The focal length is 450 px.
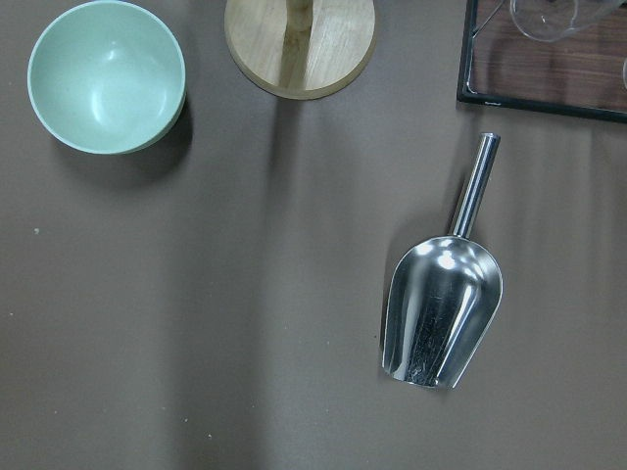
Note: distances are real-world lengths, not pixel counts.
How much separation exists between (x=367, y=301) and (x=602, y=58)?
336 millimetres

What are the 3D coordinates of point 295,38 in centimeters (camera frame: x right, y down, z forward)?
(-1.9, -18.8, 43.7)

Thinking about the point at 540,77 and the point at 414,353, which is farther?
the point at 540,77

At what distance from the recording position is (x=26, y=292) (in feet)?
1.41

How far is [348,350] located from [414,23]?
0.33 metres

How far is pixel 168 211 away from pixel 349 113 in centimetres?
20.0

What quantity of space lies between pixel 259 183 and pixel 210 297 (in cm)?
11.9

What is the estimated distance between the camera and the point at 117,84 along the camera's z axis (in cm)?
43.5

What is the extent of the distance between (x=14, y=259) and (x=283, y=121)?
0.953ft

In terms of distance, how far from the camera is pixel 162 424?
0.43 m

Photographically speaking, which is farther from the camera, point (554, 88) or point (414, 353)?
point (554, 88)

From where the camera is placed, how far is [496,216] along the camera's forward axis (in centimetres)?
44.4

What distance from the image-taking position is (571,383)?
436mm

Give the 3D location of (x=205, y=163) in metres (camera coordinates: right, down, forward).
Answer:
(-0.106, -0.069, 0.441)

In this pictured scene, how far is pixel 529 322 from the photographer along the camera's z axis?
1.439 feet

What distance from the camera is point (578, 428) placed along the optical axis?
43.4 centimetres

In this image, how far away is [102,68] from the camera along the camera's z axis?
431mm

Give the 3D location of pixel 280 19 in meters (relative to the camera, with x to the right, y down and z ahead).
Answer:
(-0.033, -0.208, 0.438)

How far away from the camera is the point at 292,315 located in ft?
1.43

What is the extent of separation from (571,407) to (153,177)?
0.46 meters

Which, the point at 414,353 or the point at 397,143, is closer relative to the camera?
the point at 414,353
